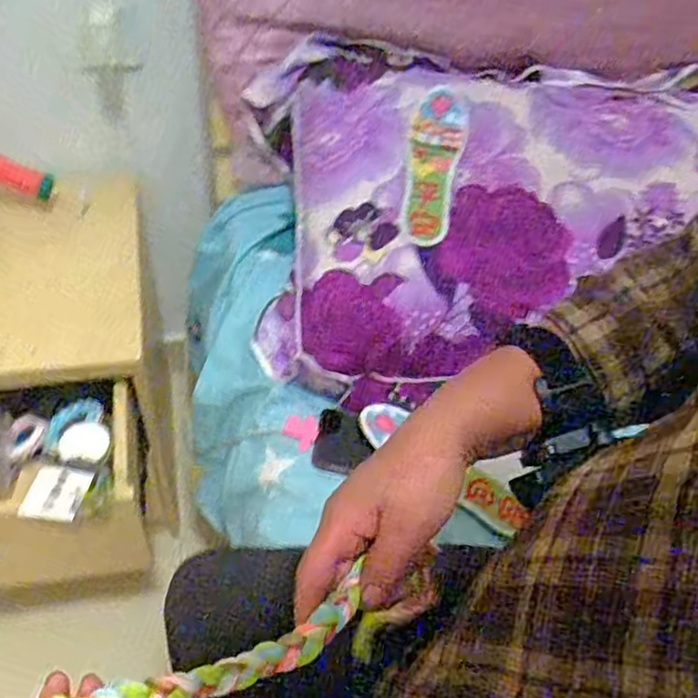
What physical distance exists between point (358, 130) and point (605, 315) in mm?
536

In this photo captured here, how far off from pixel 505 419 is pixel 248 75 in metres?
0.680

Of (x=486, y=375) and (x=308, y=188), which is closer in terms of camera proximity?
(x=486, y=375)

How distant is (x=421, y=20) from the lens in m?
0.964

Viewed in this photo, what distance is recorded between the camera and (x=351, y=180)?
2.699 feet

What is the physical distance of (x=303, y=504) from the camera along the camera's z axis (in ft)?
2.177

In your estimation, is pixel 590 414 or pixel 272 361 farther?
pixel 272 361

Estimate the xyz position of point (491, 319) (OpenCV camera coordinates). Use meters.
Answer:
(0.160, -0.031, 0.776)

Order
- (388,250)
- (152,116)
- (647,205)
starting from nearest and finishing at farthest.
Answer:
(388,250) < (647,205) < (152,116)

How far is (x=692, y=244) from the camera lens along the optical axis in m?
0.381

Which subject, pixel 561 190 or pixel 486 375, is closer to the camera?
pixel 486 375

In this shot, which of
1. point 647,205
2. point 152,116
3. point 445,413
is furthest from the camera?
point 152,116

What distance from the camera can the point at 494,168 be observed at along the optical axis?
2.731 ft

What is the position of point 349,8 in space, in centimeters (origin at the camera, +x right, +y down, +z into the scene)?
(-0.3, -46.0, 95.3)

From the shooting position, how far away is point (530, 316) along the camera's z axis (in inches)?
30.99

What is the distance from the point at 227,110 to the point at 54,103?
254 millimetres

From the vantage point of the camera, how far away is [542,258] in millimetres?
812

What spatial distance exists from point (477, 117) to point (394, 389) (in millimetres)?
350

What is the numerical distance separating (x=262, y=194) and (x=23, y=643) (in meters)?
0.882

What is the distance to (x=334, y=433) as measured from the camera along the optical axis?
0.705 meters

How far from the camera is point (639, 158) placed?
897 millimetres

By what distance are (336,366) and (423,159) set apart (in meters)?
0.271

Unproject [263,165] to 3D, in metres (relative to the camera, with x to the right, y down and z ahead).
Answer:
(-0.123, -0.256, 0.953)
